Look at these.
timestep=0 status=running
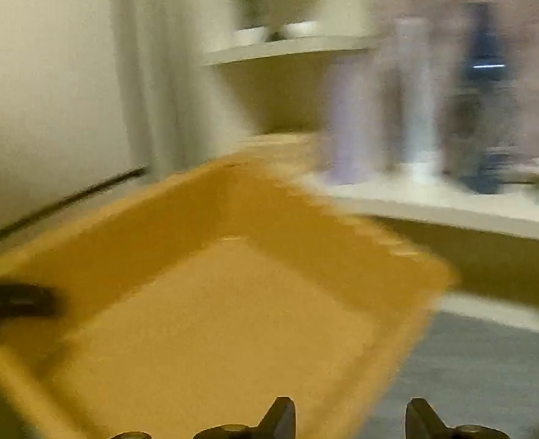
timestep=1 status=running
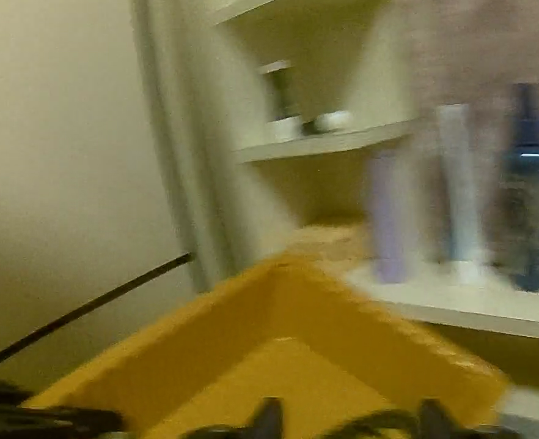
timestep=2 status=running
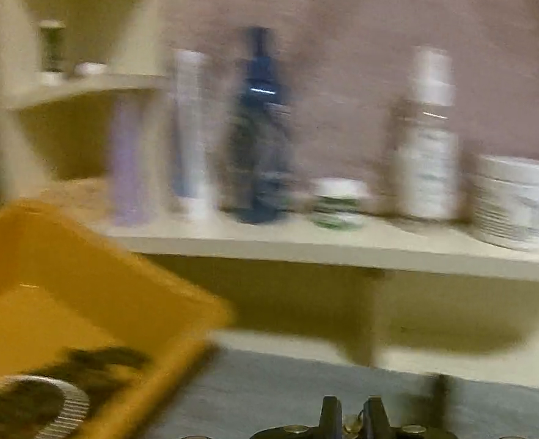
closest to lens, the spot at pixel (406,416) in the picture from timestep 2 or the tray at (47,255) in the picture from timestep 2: the spot at pixel (406,416) in the picture from timestep 2
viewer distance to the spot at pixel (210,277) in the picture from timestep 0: 35 cm
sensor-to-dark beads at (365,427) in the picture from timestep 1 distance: 29 cm
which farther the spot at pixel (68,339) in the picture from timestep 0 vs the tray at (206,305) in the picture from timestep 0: the tray at (206,305) in the picture from timestep 0
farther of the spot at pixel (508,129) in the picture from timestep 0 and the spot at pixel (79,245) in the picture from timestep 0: the spot at pixel (508,129) in the picture from timestep 0
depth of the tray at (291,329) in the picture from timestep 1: 37 cm
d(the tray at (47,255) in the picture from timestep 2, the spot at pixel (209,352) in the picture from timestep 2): 16 cm
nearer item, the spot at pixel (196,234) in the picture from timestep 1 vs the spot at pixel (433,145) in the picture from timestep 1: the spot at pixel (433,145) in the picture from timestep 1
